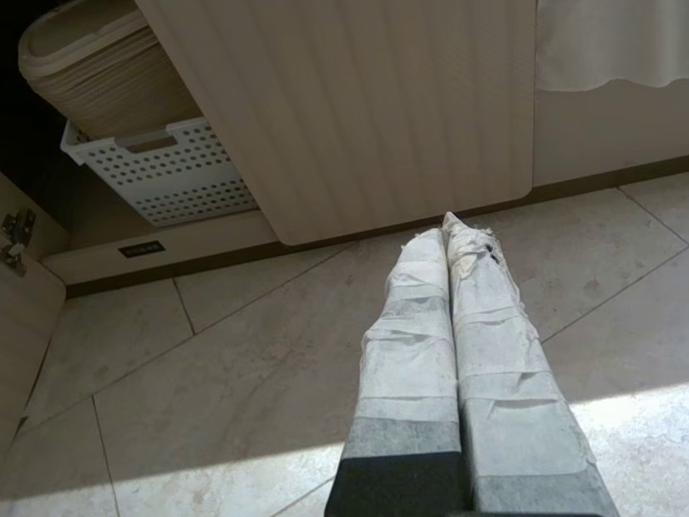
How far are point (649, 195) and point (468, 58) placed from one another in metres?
0.412

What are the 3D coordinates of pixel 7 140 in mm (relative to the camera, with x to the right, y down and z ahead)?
(-612, -214, 1049)

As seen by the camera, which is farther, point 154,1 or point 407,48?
point 407,48

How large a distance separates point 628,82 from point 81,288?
95.1 centimetres

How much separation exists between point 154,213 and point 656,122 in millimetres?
806

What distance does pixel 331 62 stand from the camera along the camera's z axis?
0.633 metres

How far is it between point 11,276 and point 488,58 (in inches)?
30.31

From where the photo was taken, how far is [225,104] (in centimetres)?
67.6

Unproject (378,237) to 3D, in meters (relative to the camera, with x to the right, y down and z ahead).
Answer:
(0.061, -0.035, 0.924)

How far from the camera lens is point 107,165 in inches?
33.39

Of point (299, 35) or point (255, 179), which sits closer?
point (299, 35)

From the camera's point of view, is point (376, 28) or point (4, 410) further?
point (4, 410)

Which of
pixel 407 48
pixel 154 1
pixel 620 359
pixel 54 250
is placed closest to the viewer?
pixel 154 1

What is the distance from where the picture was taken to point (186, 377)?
2.850 feet

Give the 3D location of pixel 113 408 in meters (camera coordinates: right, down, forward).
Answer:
(-0.360, 0.237, 0.875)

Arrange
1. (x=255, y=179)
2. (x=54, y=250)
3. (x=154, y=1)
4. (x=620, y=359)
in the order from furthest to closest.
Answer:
(x=54, y=250) > (x=255, y=179) > (x=620, y=359) > (x=154, y=1)

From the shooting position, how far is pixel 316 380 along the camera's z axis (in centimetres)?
79.9

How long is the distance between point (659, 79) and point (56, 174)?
1.094 m

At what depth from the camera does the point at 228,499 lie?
2.405ft

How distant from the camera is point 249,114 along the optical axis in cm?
68.9

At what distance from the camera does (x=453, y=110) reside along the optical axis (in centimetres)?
69.2

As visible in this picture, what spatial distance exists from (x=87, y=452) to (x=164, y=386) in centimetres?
14.2

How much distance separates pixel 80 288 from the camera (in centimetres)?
101.0
